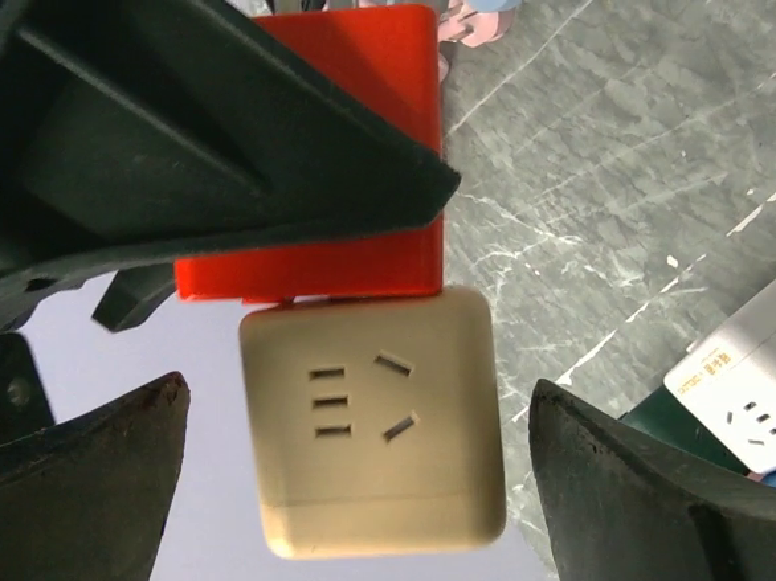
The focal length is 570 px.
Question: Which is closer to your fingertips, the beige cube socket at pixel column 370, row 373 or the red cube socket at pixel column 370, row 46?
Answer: the beige cube socket

